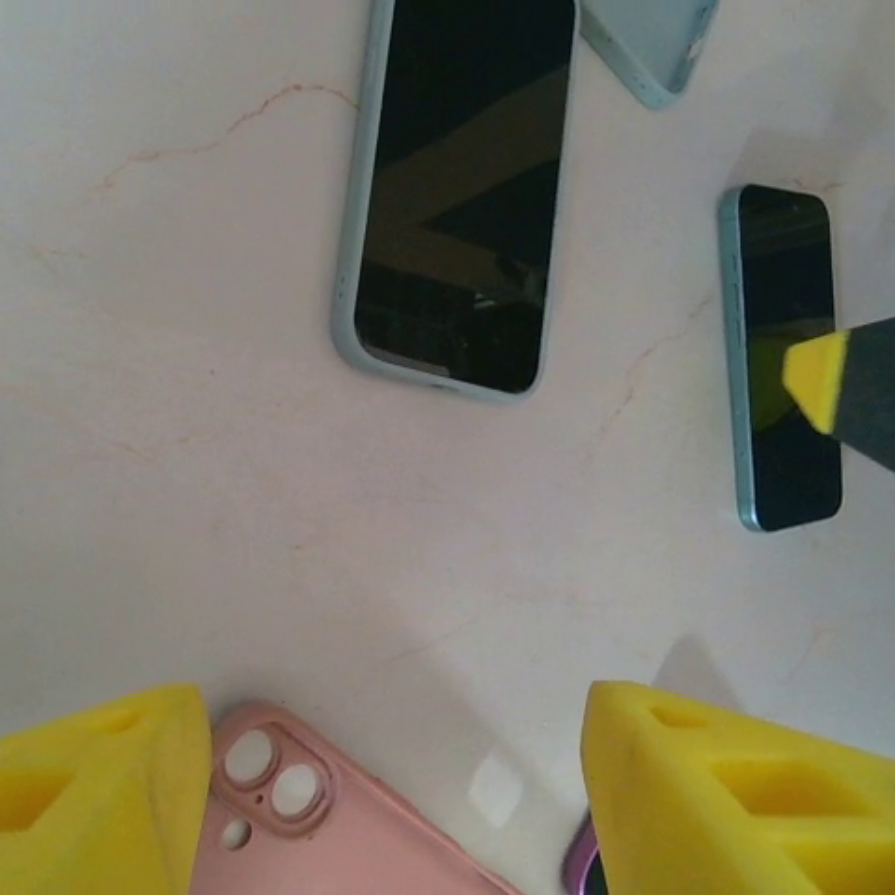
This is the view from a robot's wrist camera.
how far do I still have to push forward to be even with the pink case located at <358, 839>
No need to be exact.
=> 0.07 metres
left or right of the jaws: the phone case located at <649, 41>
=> Right
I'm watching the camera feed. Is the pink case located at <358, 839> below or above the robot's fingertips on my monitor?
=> Below
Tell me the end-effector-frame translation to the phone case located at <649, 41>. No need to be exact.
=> 0.10 metres to the right, 0.09 metres up and 0.25 metres forward
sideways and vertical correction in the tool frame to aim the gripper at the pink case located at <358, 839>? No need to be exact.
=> 0.01 metres to the left and 0.12 metres down
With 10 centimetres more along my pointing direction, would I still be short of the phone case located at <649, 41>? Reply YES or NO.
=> YES
